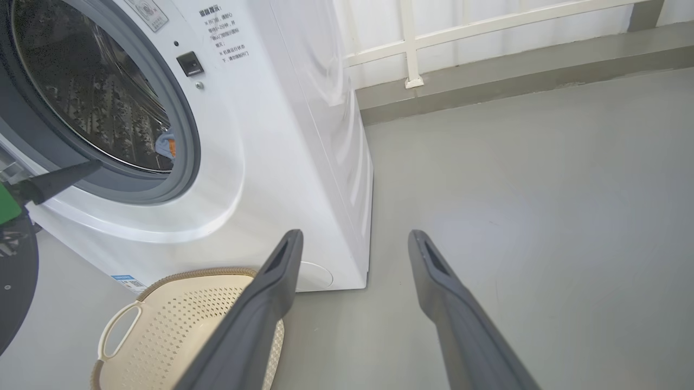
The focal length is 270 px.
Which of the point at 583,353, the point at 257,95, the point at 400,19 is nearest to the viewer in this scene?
the point at 257,95

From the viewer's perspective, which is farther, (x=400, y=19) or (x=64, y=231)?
(x=400, y=19)

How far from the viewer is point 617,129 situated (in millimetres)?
609

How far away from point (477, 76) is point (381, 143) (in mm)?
381

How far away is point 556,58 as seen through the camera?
0.814m

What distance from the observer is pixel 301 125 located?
0.289 metres

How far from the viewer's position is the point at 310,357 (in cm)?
42.7

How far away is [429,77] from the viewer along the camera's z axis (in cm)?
93.6

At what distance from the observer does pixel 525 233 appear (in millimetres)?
479

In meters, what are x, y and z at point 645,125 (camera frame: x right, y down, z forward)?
(0.702, -0.163, 0.592)

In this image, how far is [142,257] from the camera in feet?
1.579

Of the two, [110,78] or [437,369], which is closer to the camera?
[437,369]

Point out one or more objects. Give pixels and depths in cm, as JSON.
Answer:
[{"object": "tiny blue label sticker", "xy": [129, 281], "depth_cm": 55.9}]

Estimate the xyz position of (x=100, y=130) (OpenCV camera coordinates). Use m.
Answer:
(-0.450, -0.117, 0.470)

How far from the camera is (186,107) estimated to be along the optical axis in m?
0.300

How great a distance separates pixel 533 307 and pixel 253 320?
45.8 cm

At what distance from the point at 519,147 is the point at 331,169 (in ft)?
1.798

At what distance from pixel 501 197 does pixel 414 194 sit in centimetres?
18.4
